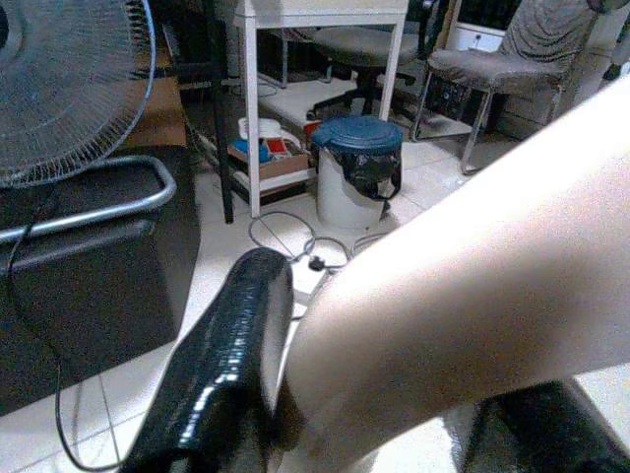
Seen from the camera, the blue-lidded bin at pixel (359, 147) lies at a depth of 41.9 inches.
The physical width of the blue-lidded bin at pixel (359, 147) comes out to 9.3 inches.
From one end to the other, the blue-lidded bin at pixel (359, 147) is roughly 13.0 inches.
